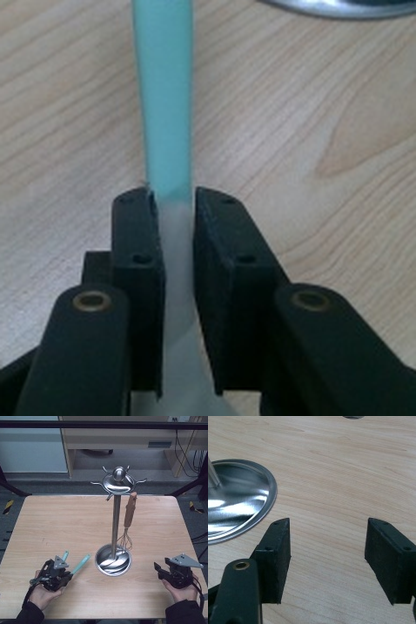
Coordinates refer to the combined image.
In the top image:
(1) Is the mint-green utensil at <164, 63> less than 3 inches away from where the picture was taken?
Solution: no
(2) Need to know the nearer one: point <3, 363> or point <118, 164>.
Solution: point <3, 363>
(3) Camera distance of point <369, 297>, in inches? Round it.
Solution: 6 inches
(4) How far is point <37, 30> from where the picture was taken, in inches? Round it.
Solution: 6 inches
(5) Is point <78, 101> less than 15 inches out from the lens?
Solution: yes
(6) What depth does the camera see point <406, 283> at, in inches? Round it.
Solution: 6 inches
